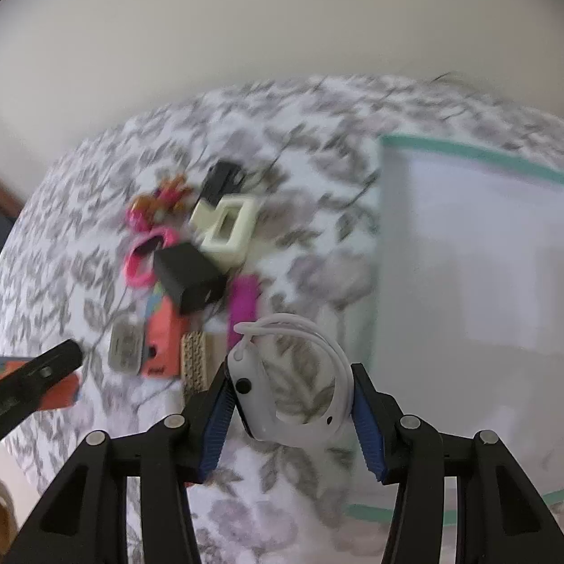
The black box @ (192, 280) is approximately 4.2 centimetres in width.
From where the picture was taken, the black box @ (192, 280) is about 18.5 centimetres away.
